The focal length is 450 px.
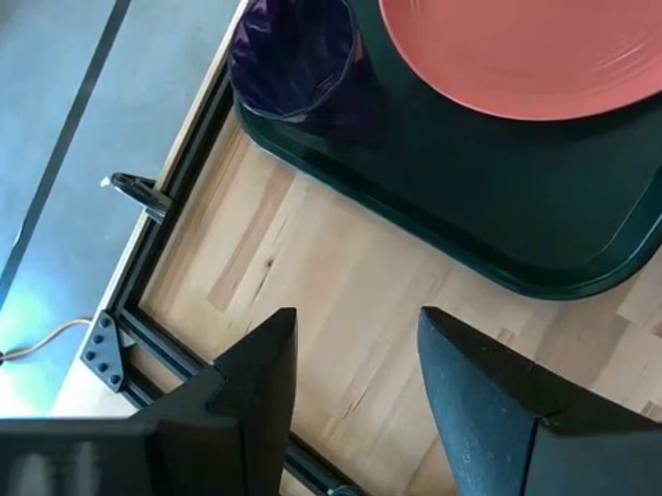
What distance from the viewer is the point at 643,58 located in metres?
0.298

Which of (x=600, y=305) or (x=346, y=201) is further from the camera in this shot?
(x=346, y=201)

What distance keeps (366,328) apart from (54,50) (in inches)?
77.97

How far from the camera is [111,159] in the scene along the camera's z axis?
5.269 ft

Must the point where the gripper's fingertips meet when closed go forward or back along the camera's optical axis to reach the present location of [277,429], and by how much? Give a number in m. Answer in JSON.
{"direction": "back", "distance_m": 0.030}

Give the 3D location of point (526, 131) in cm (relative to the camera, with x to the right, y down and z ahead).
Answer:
(14.4, -8.6, 33.2)

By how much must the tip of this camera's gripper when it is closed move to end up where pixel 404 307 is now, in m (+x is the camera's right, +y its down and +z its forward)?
(0.051, 0.028, 0.249)

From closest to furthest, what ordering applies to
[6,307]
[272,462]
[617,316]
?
[272,462] < [617,316] < [6,307]

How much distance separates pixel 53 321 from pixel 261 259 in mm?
1643

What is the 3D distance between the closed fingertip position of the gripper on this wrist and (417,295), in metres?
0.254

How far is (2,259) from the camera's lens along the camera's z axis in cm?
180.9

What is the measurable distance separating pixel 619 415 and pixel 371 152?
329mm

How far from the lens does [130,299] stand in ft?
1.454

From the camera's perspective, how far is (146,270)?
44.5 cm

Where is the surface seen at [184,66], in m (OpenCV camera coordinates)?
(-0.497, -0.612, 1.497)

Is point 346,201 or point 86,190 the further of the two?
point 86,190

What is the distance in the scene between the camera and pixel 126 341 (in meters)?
0.435

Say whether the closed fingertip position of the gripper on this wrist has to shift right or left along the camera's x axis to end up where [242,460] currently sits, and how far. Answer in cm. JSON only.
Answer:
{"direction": "left", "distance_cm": 2.0}

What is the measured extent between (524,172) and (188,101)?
1.379m

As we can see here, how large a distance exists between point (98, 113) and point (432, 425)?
1.725 metres

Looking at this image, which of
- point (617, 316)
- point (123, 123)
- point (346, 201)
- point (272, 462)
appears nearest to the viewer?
point (272, 462)

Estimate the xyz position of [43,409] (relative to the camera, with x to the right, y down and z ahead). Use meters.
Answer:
(-1.105, 0.623, 1.673)

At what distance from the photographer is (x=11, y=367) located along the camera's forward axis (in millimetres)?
1753

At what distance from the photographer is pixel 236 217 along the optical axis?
41.8 centimetres

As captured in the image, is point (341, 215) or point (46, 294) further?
point (46, 294)

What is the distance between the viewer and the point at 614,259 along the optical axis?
0.972 feet

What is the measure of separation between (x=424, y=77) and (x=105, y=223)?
5.107ft
